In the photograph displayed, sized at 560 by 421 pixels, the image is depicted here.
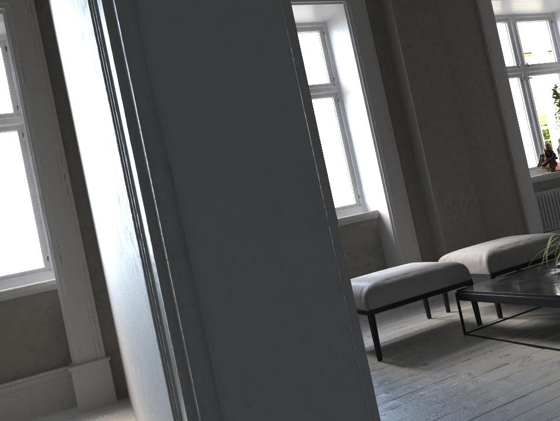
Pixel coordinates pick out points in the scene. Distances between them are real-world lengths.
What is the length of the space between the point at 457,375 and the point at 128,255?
1.97 m

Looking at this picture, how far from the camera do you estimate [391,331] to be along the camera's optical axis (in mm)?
3825

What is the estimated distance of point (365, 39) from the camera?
15.2 feet

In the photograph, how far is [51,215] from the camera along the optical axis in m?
3.60

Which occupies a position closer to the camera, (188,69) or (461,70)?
(188,69)

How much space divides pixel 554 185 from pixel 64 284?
4.94 meters

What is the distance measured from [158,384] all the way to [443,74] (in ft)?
13.9

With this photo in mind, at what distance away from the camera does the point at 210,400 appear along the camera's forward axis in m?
0.57

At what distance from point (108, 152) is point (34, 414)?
10.1ft

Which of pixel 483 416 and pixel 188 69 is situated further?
pixel 483 416

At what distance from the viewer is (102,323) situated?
366 centimetres

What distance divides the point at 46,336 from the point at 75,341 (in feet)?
1.03

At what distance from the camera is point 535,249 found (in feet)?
12.0

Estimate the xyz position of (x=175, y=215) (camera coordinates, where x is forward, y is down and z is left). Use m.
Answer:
(0.58, 0.01, 0.11)

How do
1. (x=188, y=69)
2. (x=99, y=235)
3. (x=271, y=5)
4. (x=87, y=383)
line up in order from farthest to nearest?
(x=87, y=383) > (x=99, y=235) > (x=271, y=5) > (x=188, y=69)

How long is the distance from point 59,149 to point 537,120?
4.96 meters

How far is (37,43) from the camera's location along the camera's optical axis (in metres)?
3.69

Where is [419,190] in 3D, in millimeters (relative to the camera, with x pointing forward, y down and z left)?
(4663, -181, -1269)

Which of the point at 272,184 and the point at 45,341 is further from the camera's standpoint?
the point at 45,341

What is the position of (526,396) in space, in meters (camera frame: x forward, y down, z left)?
(2.15, 0.79, -1.05)

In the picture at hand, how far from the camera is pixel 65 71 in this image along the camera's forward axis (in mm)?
3023

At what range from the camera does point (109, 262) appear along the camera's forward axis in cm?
236

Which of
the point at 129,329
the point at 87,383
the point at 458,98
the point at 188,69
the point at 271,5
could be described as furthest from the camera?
the point at 458,98
